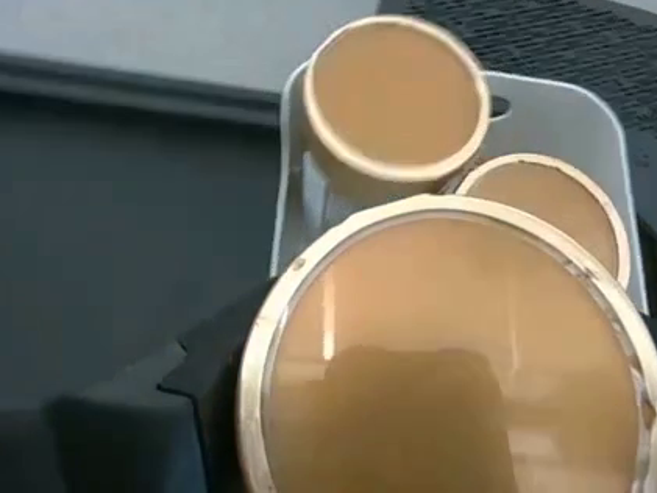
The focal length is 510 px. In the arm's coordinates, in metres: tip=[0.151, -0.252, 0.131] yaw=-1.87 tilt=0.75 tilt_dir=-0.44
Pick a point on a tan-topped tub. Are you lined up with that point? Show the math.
Tan-topped tub: at (450, 353)
Where the gripper would land if lowered vertically: (437, 301)
Gap right in the picture ≈ -0.004 m
Gap up in the picture ≈ -0.014 m
Picture right, in the arm's axes = (cos(yaw), sin(yaw)) = (cos(-1.87), sin(-1.87)) = (-0.295, -0.956)
Picture up, in the arm's axes = (-sin(yaw), cos(yaw)) = (0.956, -0.295)
Move = gap right × picture right + gap up × picture up = -0.004 × (-0.295, -0.956) + (-0.014) × (0.956, -0.295) = (-0.012, 0.008) m
New position = tip + move = (0.151, -0.252) + (-0.012, 0.008) = (0.139, -0.244) m
Length of the move = √((-0.012)² + 0.008²) = 0.014 m
Lined up (within 0.02 m)? 0.014 < 0.02, so yes
